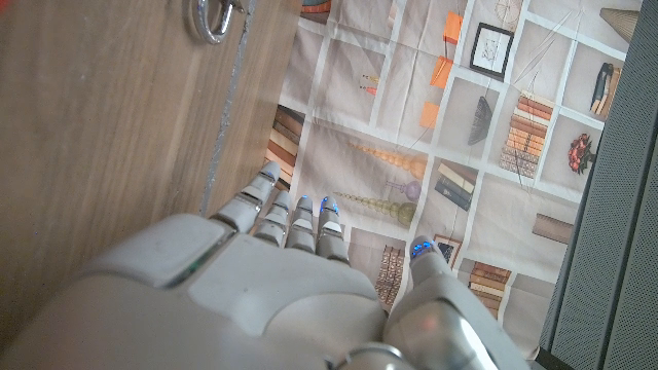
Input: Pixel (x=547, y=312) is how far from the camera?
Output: Roughly 621 mm from the viewpoint.
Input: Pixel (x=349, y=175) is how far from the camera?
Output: Roughly 546 mm from the viewpoint.
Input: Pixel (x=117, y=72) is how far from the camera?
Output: Roughly 120 mm from the viewpoint.
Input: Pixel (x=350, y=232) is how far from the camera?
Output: Roughly 552 mm from the viewpoint.
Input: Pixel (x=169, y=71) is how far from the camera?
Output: Roughly 156 mm from the viewpoint.
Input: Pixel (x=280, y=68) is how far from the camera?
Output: Roughly 452 mm from the viewpoint.
